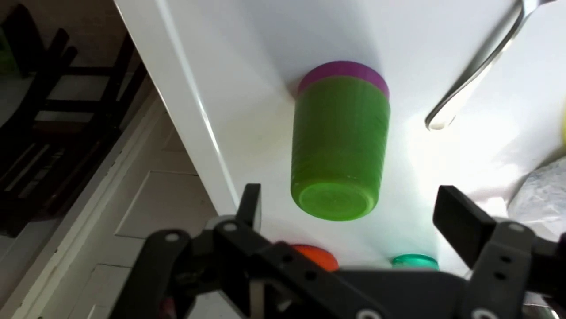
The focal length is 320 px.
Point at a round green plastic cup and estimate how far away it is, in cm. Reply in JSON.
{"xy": [341, 126], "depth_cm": 20.8}
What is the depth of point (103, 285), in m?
0.86
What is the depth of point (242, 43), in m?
0.24
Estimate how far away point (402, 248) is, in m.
0.46
